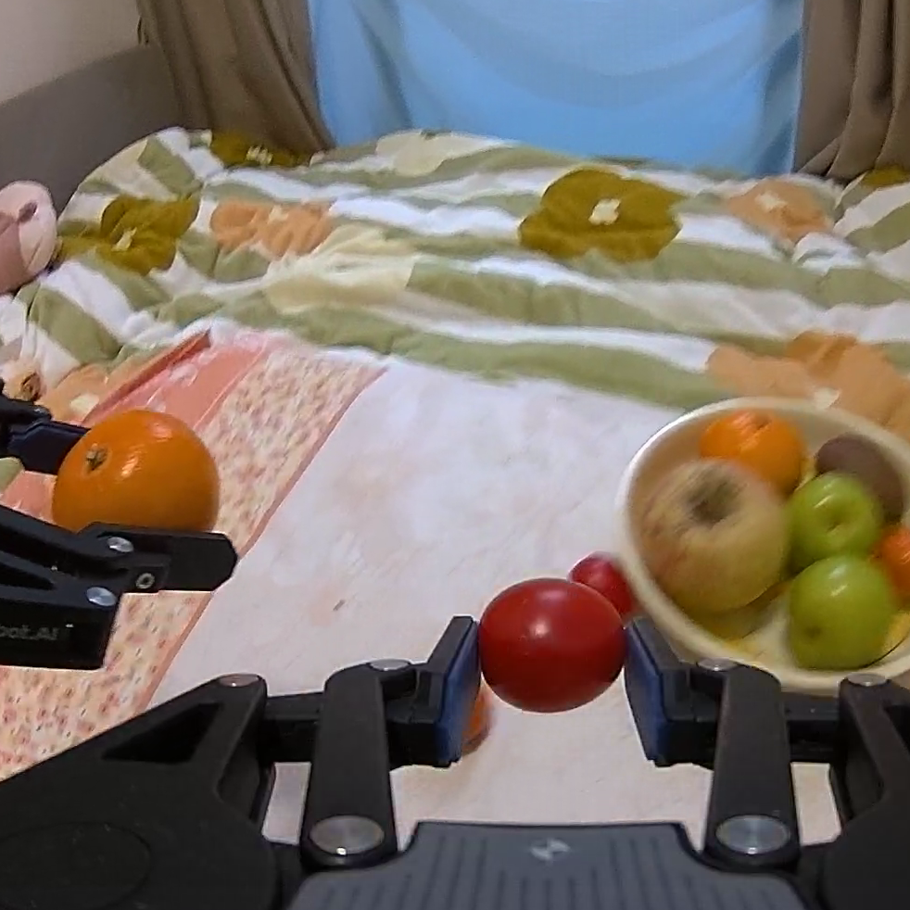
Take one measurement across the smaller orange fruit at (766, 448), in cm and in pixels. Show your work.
True span ≈ 5.9 cm
Edge pixels: (711, 423), (804, 466)
Span in the image = √((804 - 711)² + (466 - 423)²) = 102 px
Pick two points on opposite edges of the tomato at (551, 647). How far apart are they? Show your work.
True span ≈ 2.7 cm
Edge pixels: (551, 578), (551, 712)
Span in the image = 712 - 578 = 134 px
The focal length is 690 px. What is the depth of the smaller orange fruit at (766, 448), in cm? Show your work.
Distance = focal length · true span / span in the image = 690 · 5.9 / 102 = 39.9 cm
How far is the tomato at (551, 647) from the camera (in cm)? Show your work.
Distance = focal length · true span / span in the image = 690 · 2.7 / 134 = 13.9 cm
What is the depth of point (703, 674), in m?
0.104
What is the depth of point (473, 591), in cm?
36.4
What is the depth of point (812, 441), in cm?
41.3
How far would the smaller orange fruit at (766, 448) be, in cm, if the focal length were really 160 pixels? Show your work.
Distance = focal length · true span / span in the image = 160 · 5.9 / 102 = 9.3 cm
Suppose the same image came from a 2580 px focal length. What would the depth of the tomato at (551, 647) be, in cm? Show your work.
Distance = focal length · true span / span in the image = 2580 · 2.7 / 134 = 52.0 cm
